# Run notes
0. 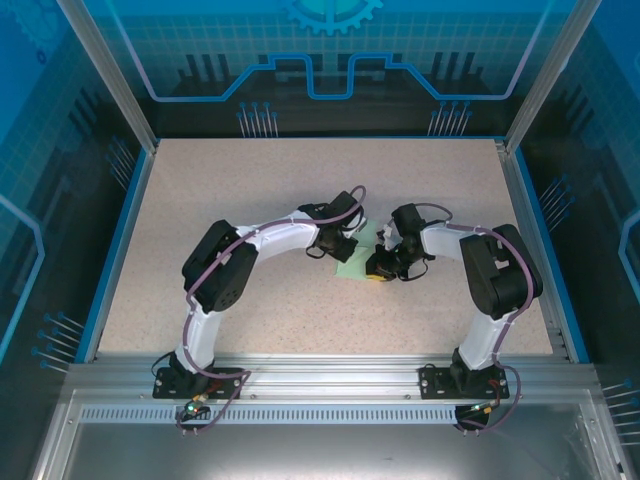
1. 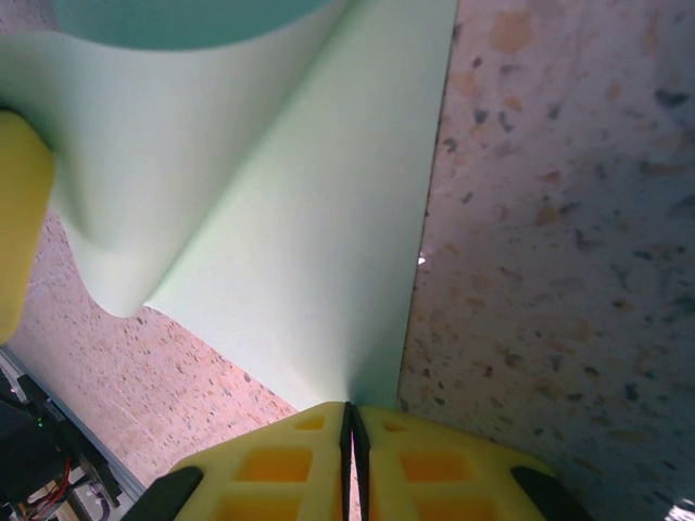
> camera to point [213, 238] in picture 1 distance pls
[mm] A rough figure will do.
99 mm.
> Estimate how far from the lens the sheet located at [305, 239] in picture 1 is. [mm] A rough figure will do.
About 79 mm.
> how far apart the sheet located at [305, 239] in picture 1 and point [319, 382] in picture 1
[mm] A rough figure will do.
They're about 36 mm apart.
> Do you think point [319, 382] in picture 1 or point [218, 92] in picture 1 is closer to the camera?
Point [218, 92] in picture 1 is the nearer one.
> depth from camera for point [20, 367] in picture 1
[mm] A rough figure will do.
About 484 mm.
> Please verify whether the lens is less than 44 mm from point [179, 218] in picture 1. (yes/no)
No.
